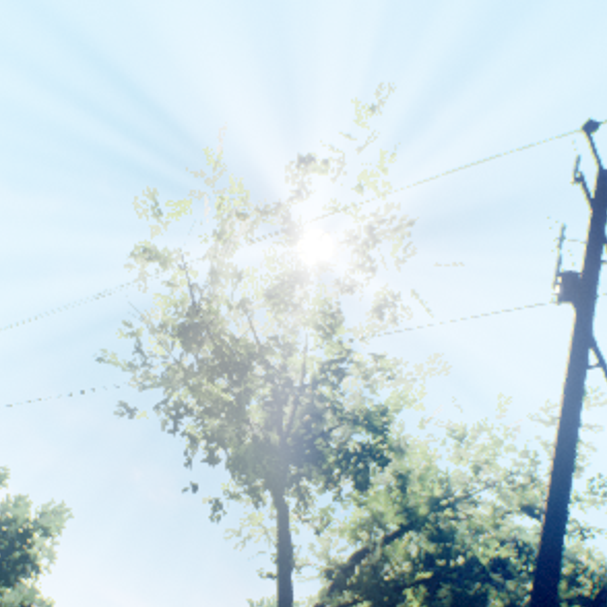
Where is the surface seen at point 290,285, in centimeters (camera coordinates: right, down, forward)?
(-45, -36, 1677)

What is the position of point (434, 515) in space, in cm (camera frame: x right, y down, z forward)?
(384, 646, 2010)

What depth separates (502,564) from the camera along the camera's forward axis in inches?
1535

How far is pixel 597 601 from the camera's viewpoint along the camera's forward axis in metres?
40.5

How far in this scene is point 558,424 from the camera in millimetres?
7266

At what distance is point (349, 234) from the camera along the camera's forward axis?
15.9 m

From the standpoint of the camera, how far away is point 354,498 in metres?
22.3

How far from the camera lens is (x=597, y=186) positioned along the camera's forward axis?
9769 mm

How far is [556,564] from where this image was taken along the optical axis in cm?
619

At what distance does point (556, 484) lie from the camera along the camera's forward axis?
6745 millimetres

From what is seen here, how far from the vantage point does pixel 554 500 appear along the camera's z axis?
6.62m
